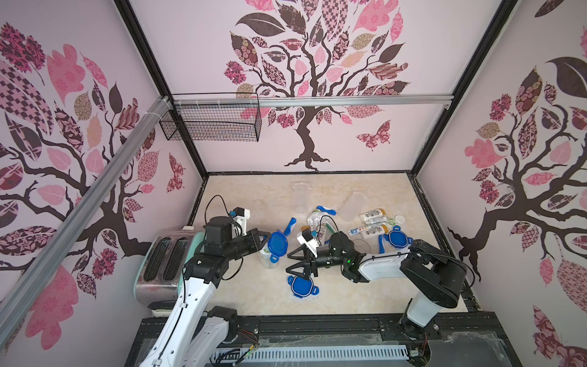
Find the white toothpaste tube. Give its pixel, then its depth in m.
(351, 232), 0.996 m
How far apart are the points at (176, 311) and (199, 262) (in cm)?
10.6
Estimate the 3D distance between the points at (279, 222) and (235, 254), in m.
0.434
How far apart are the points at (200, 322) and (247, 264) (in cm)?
44.7
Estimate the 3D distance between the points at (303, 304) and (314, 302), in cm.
4.1
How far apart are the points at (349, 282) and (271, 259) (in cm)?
25.7
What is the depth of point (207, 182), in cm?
121.0
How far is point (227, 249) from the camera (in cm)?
60.0
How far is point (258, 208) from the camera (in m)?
1.095
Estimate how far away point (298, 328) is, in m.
0.763
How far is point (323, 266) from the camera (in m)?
0.725
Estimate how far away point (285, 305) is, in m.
0.810
